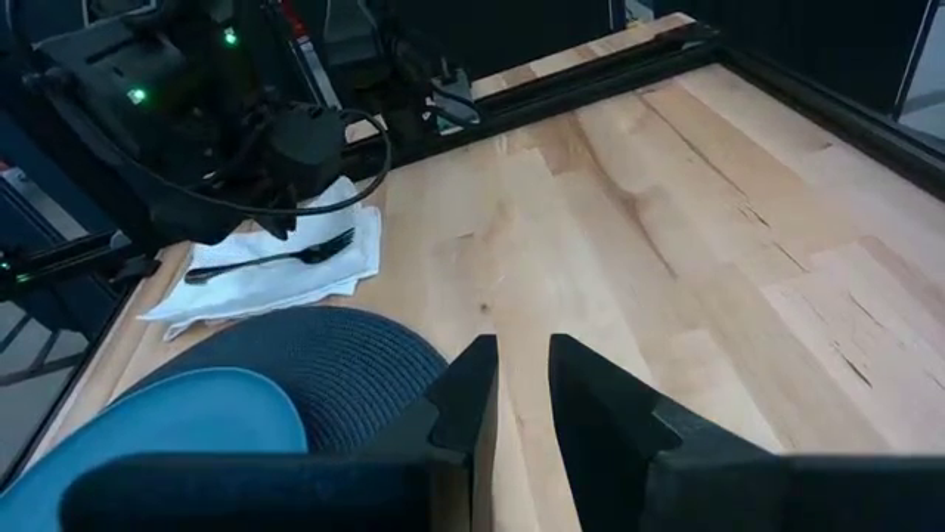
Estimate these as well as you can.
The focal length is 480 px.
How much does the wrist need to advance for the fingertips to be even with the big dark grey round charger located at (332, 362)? approx. 225 mm
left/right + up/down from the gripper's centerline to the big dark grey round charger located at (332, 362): 121 mm to the left, then 144 mm down
